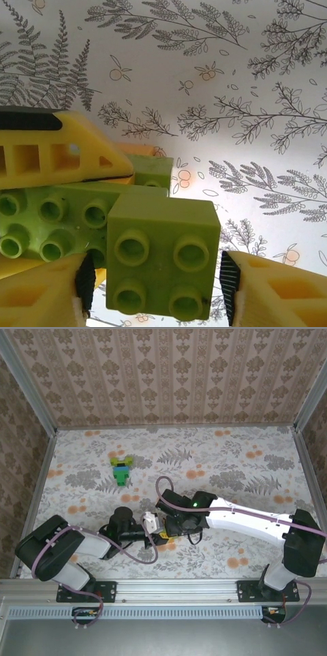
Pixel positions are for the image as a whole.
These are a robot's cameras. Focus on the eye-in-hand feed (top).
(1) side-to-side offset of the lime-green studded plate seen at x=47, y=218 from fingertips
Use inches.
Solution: left by 1.6 in
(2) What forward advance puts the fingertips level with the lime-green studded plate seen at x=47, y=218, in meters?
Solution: roughly 0.008 m
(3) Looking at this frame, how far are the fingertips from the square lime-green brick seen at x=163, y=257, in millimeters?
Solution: roughly 17 mm
